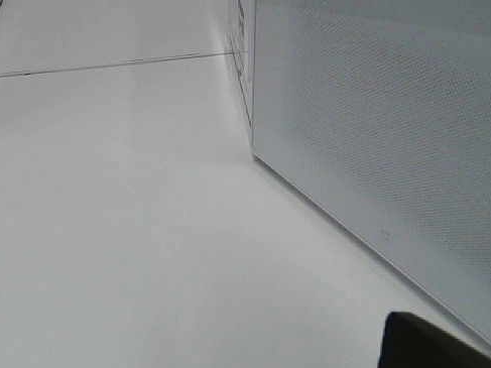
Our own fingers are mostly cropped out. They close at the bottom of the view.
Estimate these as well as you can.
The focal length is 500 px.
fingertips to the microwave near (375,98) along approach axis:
256 mm
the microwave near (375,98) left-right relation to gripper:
right
